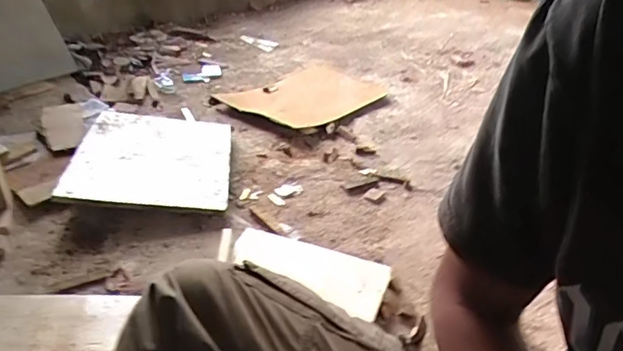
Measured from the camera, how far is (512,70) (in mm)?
294

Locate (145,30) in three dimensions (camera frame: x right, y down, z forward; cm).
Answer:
(-68.6, -59.7, 212.3)

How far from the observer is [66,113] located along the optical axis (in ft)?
4.978

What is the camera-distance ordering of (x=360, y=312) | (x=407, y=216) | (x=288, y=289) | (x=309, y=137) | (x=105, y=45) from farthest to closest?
1. (x=105, y=45)
2. (x=309, y=137)
3. (x=407, y=216)
4. (x=360, y=312)
5. (x=288, y=289)

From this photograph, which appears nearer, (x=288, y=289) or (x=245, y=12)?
(x=288, y=289)

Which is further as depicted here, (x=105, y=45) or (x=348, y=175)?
(x=105, y=45)

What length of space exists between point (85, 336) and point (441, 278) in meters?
0.694

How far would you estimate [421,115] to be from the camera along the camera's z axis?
5.949 ft

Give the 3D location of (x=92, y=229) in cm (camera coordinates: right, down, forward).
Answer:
(-47.3, 11.6, 110.7)

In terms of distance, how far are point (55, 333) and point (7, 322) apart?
0.108 meters

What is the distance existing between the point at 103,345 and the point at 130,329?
0.428m

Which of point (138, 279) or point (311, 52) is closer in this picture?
point (138, 279)

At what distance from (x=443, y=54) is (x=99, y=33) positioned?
149.6cm

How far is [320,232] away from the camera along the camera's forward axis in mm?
1231

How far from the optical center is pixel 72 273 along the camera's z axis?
1.028 m

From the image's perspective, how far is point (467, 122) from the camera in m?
1.798

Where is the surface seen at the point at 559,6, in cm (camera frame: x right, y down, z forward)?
(12.6, -8.6, 26.2)

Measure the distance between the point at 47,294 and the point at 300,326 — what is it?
0.705 m

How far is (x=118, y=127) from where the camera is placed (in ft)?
4.680

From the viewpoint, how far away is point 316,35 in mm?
2490

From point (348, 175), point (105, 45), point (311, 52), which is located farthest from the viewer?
point (311, 52)

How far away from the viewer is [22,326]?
0.895 metres

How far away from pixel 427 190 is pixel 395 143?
29.6cm
